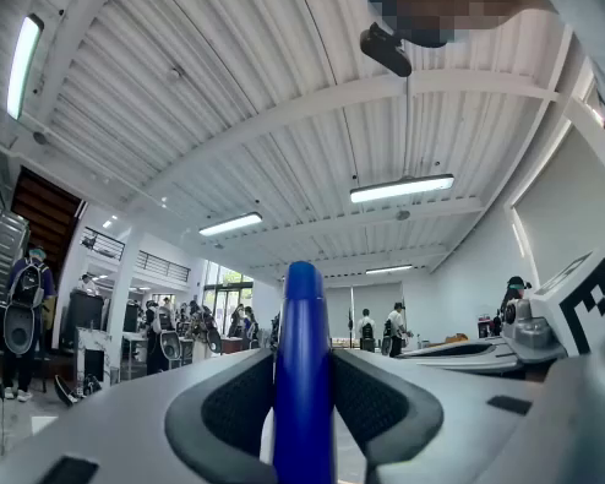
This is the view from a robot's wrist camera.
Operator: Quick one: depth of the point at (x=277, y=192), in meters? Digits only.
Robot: 2.565
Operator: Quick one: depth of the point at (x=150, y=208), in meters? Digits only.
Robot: 2.764
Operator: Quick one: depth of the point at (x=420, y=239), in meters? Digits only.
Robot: 3.753
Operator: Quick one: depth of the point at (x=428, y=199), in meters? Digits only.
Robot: 2.510
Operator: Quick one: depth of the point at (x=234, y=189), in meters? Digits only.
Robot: 2.487
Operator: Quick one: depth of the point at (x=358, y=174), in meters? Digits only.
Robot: 2.216
